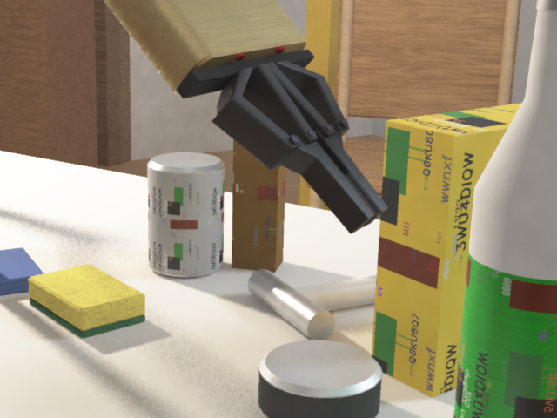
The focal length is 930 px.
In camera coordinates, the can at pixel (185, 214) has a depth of 87 cm.
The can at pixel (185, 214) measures 7 cm across.
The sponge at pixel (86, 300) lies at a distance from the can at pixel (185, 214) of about 15 cm.
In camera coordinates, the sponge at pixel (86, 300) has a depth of 77 cm.
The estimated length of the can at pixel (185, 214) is 12 cm.
